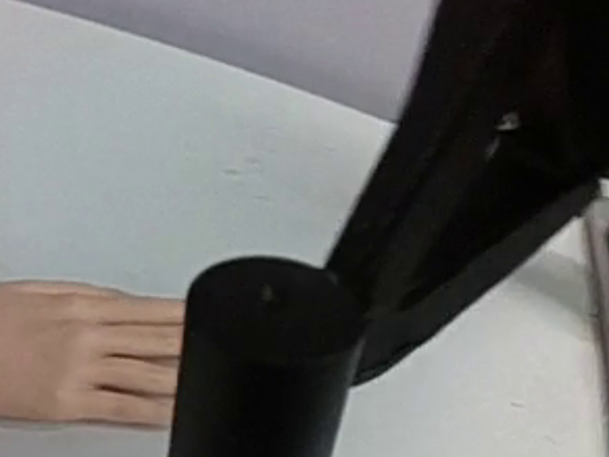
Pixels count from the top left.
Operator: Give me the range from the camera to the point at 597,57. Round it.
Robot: ~11 cm
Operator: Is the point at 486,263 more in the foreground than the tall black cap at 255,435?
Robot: no
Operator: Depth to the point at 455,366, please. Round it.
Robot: ~43 cm
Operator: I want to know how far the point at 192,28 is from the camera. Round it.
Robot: ~66 cm
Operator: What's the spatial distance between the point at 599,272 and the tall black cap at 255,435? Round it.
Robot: ~55 cm
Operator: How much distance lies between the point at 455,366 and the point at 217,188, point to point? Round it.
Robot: ~20 cm
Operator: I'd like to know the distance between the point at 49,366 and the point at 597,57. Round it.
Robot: ~28 cm
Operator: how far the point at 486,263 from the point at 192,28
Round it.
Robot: ~59 cm
